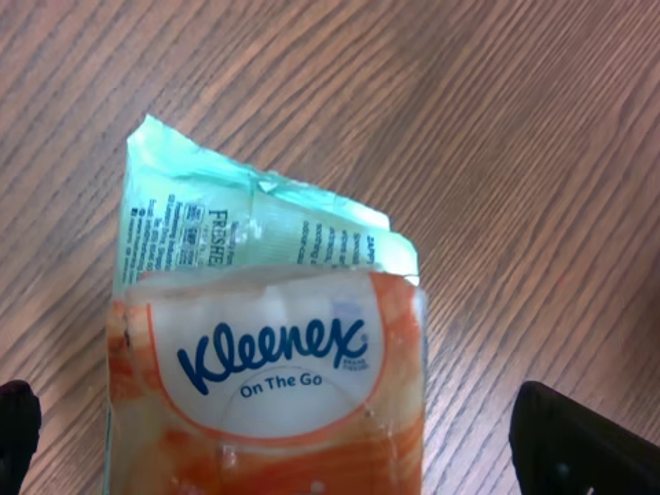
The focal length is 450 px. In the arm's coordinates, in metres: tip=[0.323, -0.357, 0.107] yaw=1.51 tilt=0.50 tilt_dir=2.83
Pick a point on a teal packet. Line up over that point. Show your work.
Teal packet: pixel (213, 213)
Going straight down, the gripper lands at: (263, 407)
Gap right in the image ≈ -0.011 m
Gap up in the image ≈ 0.041 m
Image right, in the arm's axes = (cos(yaw), sin(yaw)) = (cos(1.51), sin(1.51)) = (0.061, 0.998)
Image up, in the arm's axes = (-sin(yaw), cos(yaw)) = (-0.998, 0.061)
Move = gap right × image right + gap up × image up = -0.011 × (0.061, 0.998) + 0.041 × (-0.998, 0.061) = (-0.042, -0.008) m
Target = tip + move = (0.323, -0.357) + (-0.042, -0.008) = (0.281, -0.365) m
Length of the move = √((-0.042)² + (-0.008)²) = 0.043 m
Lined up before moving (within 0.02 m)? 0.043 ≥ 0.02, so no
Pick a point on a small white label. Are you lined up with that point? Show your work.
Small white label: pixel (271, 351)
Going straight down, the gripper lands at: (263, 407)
Gap right in the image ≈ -0.002 m
Gap up in the image ≈ 0.016 m
Image right, in the arm's axes = (cos(yaw), sin(yaw)) = (cos(1.51), sin(1.51)) = (0.061, 0.998)
Image up, in the arm's axes = (-sin(yaw), cos(yaw)) = (-0.998, 0.061)
Move = gap right × image right + gap up × image up = -0.002 × (0.061, 0.998) + 0.016 × (-0.998, 0.061) = (-0.016, -0.001) m
Target = tip + move = (0.323, -0.357) + (-0.016, -0.001) = (0.307, -0.358) m
Length of the move = √((-0.016)² + (-0.001)²) = 0.016 m
Lined up (within 0.02 m)? 0.016 < 0.02, so yes
